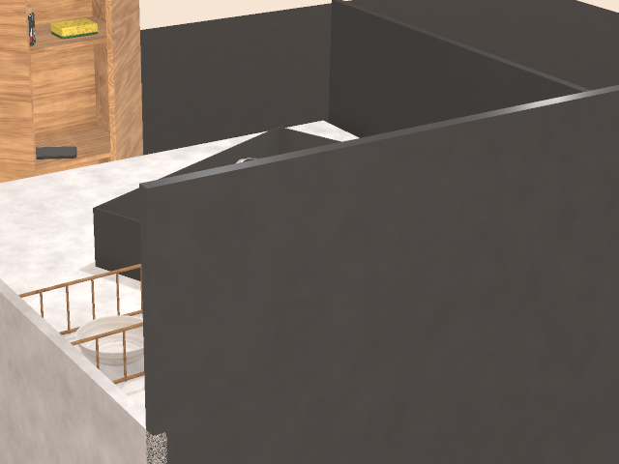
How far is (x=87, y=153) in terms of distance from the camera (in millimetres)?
3740

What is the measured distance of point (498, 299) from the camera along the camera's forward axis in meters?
2.120

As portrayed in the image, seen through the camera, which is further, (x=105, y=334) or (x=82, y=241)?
(x=82, y=241)

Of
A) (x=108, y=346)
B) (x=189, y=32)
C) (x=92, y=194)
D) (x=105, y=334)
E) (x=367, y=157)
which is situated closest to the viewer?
(x=367, y=157)

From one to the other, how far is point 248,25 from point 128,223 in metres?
5.120

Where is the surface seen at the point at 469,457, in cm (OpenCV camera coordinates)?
(25.4, 35.9, 220.8)

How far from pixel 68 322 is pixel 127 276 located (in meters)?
0.247

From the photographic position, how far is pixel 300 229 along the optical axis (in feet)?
6.072

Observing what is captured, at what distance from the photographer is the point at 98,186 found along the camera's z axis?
9.930 feet

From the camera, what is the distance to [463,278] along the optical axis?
2061 mm

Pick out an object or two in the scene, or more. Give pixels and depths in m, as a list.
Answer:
- bowl (113, 342): 2.342 m

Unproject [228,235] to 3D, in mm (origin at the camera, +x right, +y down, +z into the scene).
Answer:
(-104, 4, 1787)

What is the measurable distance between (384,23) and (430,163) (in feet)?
4.385

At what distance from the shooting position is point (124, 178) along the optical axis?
3.073 m

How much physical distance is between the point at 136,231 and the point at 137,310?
168 mm

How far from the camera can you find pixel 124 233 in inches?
101.09

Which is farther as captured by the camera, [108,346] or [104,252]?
[104,252]

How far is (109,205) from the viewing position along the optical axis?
2.625 meters
